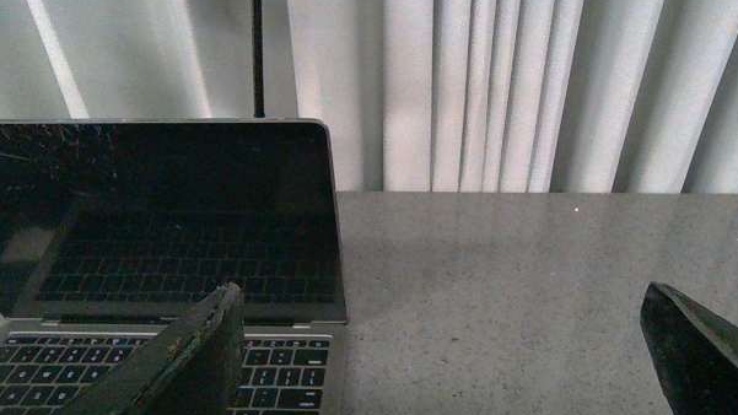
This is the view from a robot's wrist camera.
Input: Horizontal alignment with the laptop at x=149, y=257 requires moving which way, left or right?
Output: Going by the photo, left.
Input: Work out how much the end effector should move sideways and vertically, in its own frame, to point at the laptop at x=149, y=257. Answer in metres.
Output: Shift 0.201 metres to the left and 0.169 metres down.
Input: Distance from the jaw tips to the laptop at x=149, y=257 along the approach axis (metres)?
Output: I'd say 0.228 metres.
